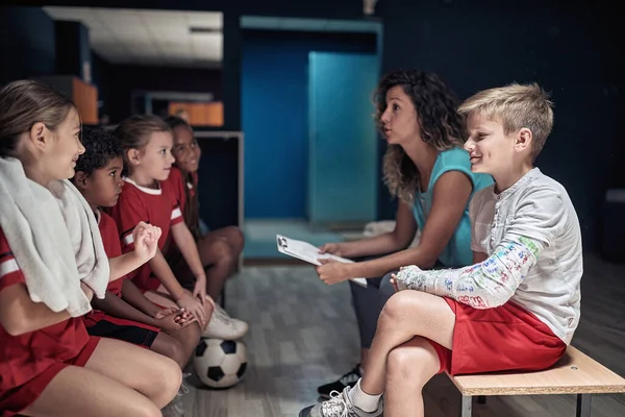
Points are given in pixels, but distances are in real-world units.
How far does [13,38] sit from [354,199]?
354 centimetres

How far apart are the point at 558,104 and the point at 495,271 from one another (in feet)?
1.76

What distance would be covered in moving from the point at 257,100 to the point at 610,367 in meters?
5.89

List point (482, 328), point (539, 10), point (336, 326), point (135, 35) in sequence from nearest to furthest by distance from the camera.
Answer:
point (482, 328) → point (539, 10) → point (336, 326) → point (135, 35)

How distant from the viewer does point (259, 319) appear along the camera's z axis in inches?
124

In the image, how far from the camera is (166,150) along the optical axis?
1.99 m

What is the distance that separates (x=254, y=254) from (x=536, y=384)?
3.71 m

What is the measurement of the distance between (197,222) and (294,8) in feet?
8.02

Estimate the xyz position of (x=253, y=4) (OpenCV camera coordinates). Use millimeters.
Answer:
(-431, -1492, 4547)

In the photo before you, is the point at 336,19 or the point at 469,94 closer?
the point at 469,94

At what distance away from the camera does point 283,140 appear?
7195 millimetres

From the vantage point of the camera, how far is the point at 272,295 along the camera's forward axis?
145 inches

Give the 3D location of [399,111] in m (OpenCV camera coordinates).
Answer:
(0.29, -0.32, 2.05)

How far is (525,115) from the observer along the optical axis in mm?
1461

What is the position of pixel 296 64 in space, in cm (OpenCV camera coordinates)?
(-18, -163, 702)

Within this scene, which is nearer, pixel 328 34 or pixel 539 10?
pixel 539 10

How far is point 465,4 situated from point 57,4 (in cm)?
338

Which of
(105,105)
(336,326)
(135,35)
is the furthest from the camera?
(105,105)

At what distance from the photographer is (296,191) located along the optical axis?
23.9 ft

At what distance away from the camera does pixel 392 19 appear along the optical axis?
3053 mm

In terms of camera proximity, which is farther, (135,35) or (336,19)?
(135,35)

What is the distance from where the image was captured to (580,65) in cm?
165

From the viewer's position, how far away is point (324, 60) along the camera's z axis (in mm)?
6297
